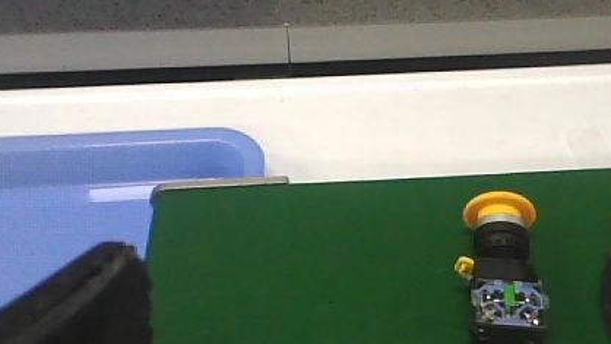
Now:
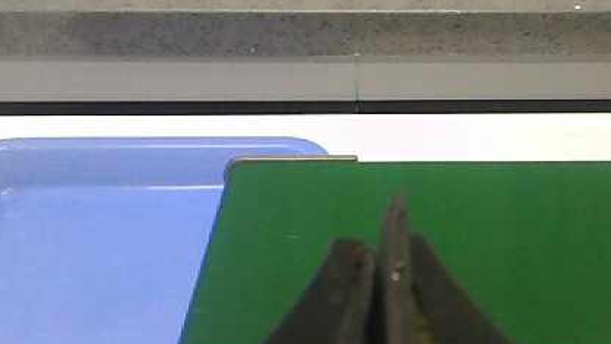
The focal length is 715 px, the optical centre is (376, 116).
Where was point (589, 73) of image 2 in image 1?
[527, 32]
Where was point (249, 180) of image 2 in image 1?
[176, 214]
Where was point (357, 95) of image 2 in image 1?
[289, 59]
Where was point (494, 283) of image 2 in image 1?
[422, 335]
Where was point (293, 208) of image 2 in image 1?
[223, 249]
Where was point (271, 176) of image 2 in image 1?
[199, 207]
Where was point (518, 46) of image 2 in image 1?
[454, 10]
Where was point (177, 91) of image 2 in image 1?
[96, 64]
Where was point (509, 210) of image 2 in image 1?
[439, 240]
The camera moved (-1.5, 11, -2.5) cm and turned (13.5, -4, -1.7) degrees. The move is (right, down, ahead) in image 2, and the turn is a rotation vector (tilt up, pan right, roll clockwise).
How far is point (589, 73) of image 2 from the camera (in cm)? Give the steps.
Match in image 1: (527, 32)
Lens distortion: small
Without the rotation = (527, 32) rotated by (-13.5, 4, 1.7) degrees = (580, 207)
Parallax in y = 207 − 73 = 134 px
Pixels from centre = 207 − 116 = 91 px
Depth = (focal length × move down − pixels from centre × move ahead) / parallax = (715 × 11 − 91 × (-2.5)) / 134 = (7865 − (-227.5)) / 134 = 8092.5 / 134 = 60.4 cm
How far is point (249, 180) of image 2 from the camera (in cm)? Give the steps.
Match in image 1: (176, 214)
Lens distortion: small
Without the rotation = (176, 214) rotated by (-13.5, 4, 1.7) degrees = (213, 386)
Parallax in y = 386 − 180 = 206 px
Pixels from centre = 386 − 116 = 270 px
Depth = (focal length × move down − pixels from centre × move ahead) / parallax = (715 × 11 − 270 × (-2.5)) / 206 = (7865 − (-675)) / 206 = 8540 / 206 = 41.5 cm
